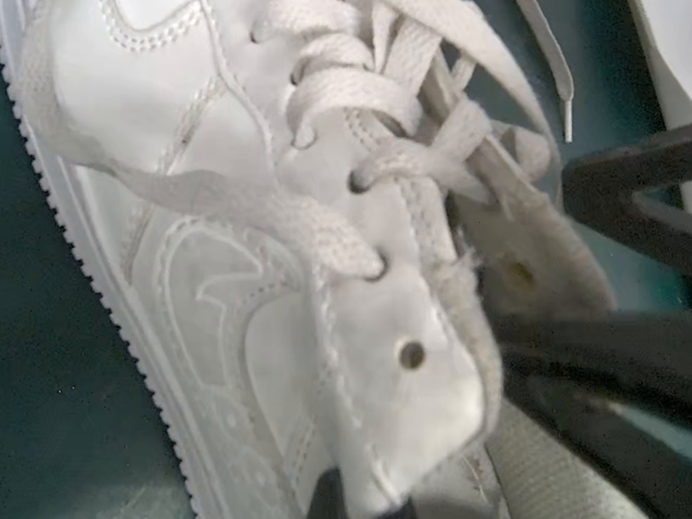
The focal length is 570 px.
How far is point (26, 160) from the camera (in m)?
0.150
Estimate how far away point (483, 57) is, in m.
0.117
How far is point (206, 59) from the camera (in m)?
0.114
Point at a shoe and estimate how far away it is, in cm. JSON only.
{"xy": [289, 188], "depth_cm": 10.0}
